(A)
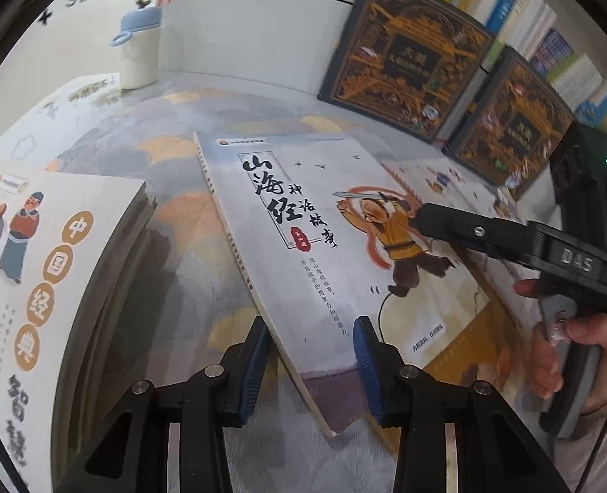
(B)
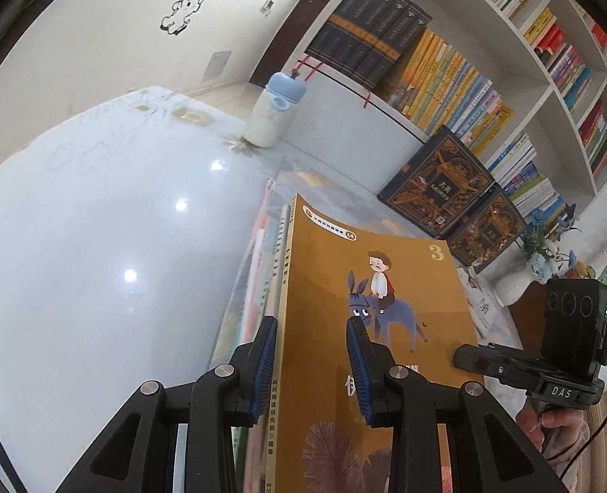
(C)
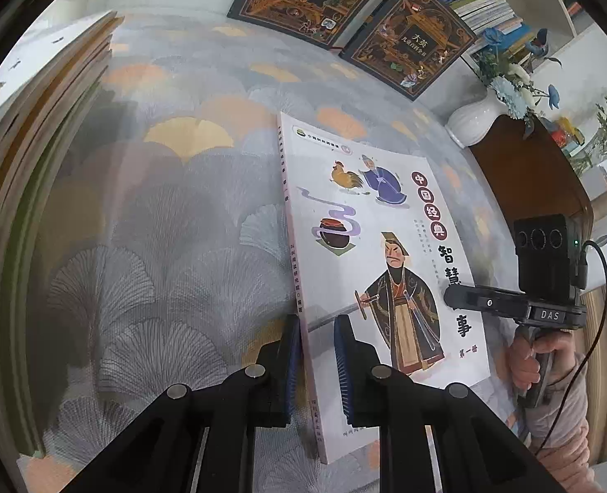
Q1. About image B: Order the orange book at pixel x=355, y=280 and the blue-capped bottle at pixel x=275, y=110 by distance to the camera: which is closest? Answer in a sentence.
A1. The orange book is closer to the camera.

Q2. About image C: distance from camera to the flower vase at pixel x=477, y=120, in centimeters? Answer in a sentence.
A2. The camera is 43.1 cm from the flower vase at pixel x=477, y=120.

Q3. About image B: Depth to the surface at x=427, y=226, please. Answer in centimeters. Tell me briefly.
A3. 59.5 cm from the camera.

